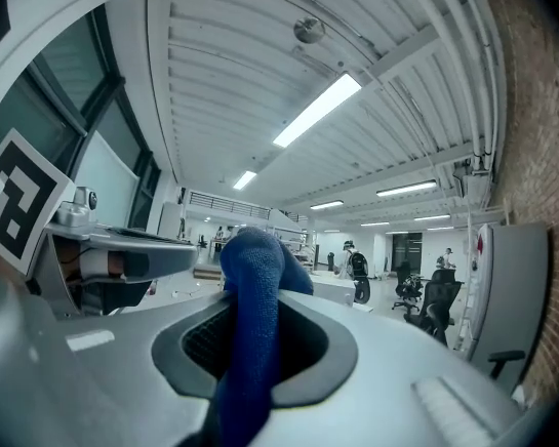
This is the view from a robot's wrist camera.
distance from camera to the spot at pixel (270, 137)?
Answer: 2.17 metres or so.
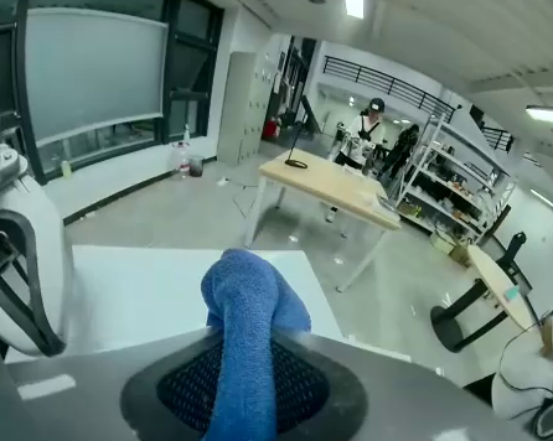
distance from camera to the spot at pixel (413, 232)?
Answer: 2.94 metres or so.
